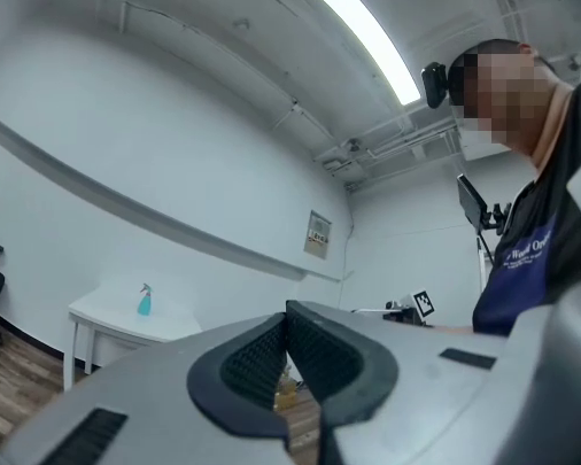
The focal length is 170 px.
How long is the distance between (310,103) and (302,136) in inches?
18.21

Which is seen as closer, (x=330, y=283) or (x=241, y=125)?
(x=241, y=125)

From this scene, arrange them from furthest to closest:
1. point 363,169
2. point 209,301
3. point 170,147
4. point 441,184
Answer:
point 363,169, point 441,184, point 209,301, point 170,147

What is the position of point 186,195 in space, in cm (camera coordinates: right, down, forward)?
(-86.4, -29.6, 128.0)

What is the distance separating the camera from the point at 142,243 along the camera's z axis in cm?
115.2

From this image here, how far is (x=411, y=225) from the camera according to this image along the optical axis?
2.10m

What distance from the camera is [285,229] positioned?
1.96m

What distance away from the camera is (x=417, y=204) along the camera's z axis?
211.7 cm

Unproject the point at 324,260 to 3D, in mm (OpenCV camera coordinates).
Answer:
(462, 379, 2349)

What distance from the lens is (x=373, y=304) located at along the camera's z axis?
6.798 feet

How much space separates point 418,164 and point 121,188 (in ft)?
11.51

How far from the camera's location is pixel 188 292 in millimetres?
1359

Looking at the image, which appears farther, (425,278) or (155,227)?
(425,278)

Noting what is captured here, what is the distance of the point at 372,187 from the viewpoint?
2801 millimetres

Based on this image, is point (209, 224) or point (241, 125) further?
point (241, 125)

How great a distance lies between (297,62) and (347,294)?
3024 millimetres

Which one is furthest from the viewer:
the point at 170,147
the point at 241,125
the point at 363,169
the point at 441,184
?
the point at 363,169

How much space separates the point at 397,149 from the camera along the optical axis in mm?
2066

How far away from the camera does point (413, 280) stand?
1.83 metres

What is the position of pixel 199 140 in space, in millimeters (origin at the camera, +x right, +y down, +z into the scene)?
(-857, -857, 1372)

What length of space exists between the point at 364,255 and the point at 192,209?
2.29 metres

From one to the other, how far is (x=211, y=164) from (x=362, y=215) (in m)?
2.36

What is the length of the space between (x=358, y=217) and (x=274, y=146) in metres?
1.77
